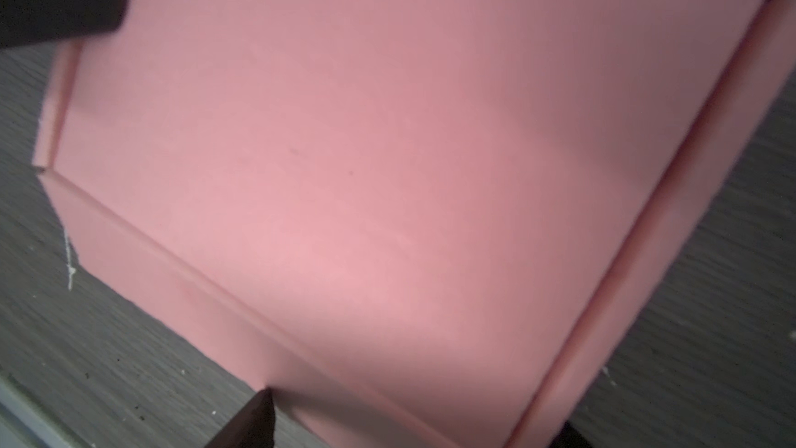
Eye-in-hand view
Question: gripper cam: up or down to line up with the pink paper box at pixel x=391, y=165?
Answer: up

